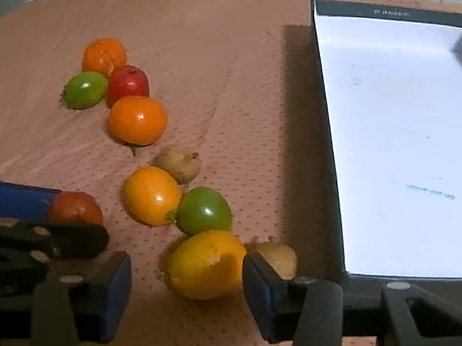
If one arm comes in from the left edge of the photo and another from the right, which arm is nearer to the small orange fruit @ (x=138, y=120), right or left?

left

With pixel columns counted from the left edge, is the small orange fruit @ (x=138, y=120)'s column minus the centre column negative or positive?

negative

